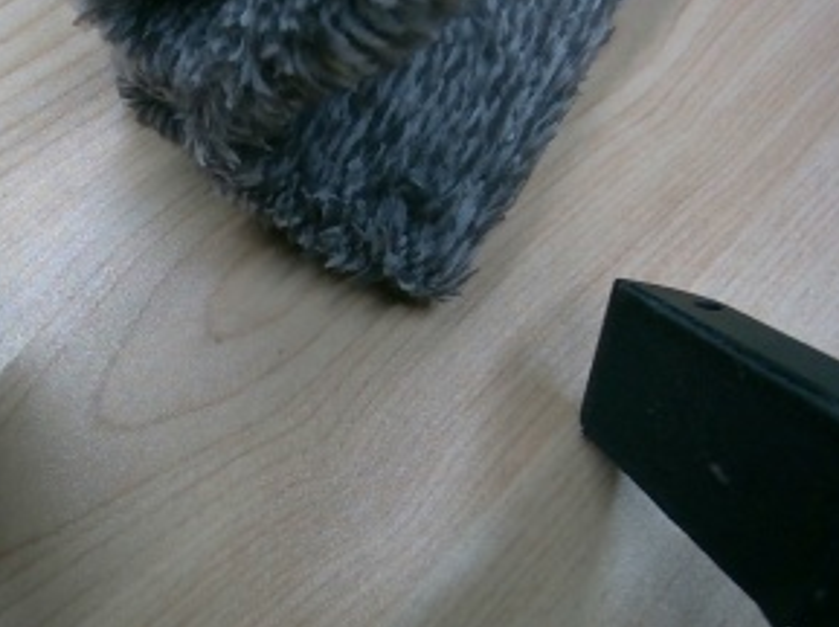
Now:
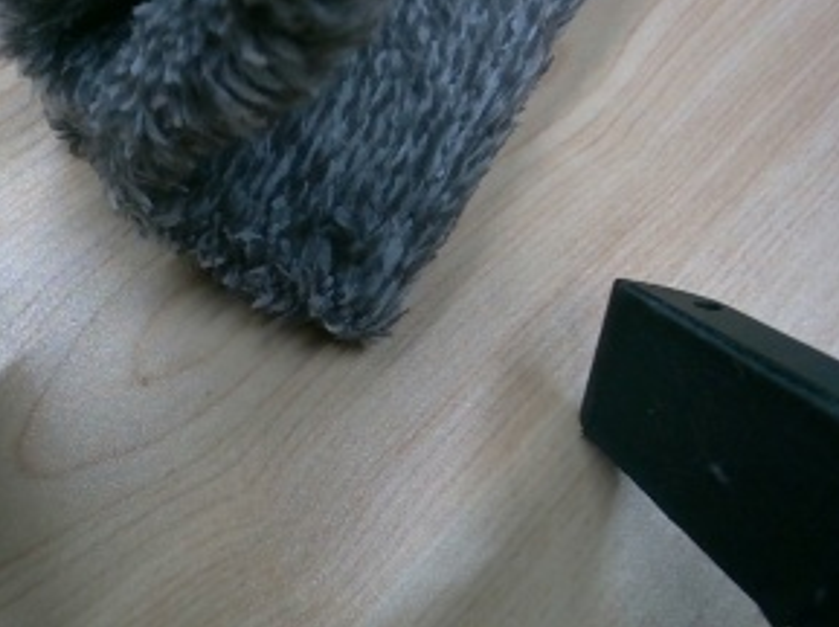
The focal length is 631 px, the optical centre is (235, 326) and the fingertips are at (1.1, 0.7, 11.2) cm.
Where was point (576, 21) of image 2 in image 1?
out of view
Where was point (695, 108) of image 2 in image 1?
[746, 82]
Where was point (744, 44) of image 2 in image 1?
[793, 21]
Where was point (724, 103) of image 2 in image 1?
[775, 77]
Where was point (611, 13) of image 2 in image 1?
out of view
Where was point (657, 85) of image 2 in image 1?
[709, 60]
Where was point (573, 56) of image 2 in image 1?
[627, 32]
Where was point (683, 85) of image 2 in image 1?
[734, 60]
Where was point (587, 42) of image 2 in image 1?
[640, 18]
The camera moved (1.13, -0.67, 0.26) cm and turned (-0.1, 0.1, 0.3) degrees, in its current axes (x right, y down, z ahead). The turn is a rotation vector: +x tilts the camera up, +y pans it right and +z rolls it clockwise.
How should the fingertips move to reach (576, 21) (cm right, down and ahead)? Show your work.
Same point in image 1: out of view, so can't triangulate
Estimated depth ≈ 12.6 cm
Right of the camera = (x - centre x) × depth / focal length = (576 - 235) × 12.6 / 631 = 6.8 cm
Down from the camera = (y - centre y) × depth / focal length = (21 - 326) × 12.6 / 631 = -6.1 cm
Offset = (right, down, depth) - fingertips = (6.8, -6.1, 12.6) - (1.1, 0.7, 11.2) = (5.7, -6.8, 1.4) cm
If I closed now, would that point be between the fingertips? no
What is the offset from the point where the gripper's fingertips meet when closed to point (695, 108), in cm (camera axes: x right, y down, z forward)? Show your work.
Same point in image 1: (746, 82)
Lens distortion: small
Without the rotation = (746, 82) rotated by (0.1, -0.1, -0.3) degrees = (743, 78)
Shift in x = 743 - 695 = 48 px
Pixels from centre = 743 - 235 = 508 px
Depth = (focal length × move right - pixels from centre × move ahead) / shift = (631 × 1.13 - 508 × 0.26) / 48 = (713.03 - 132.08) / 48 = 580.95 / 48 = 12.1 cm
Right of the camera = (x - centre x) × depth / focal length = (695 - 235) × 12.1 / 631 = 8.8 cm
Down from the camera = (y - centre y) × depth / focal length = (108 - 326) × 12.1 / 631 = -4.2 cm
Offset = (right, down, depth) - fingertips = (8.8, -4.2, 12.1) - (1.1, 0.7, 11.2) = (7.7, -4.9, 0.9) cm
If I closed now, would that point be between the fingertips? no
